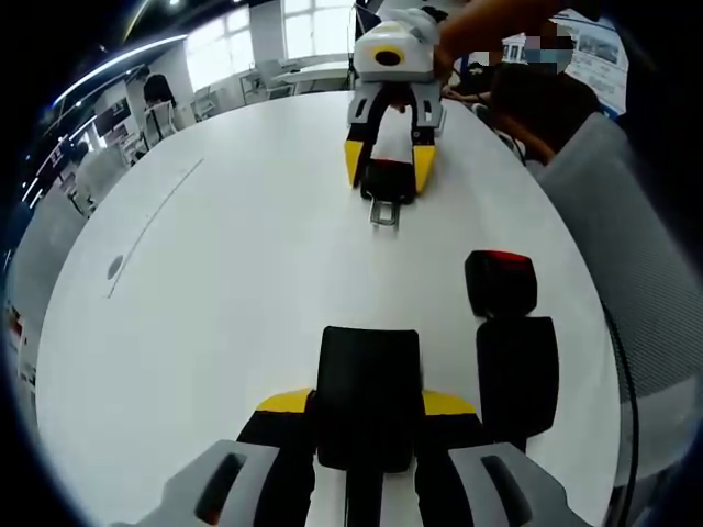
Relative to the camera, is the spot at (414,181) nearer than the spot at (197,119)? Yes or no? Yes
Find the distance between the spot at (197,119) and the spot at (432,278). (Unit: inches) 180.5
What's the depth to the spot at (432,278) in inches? 6.6
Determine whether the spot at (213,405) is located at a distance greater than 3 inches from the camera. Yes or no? Yes
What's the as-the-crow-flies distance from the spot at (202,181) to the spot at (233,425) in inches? 13.0
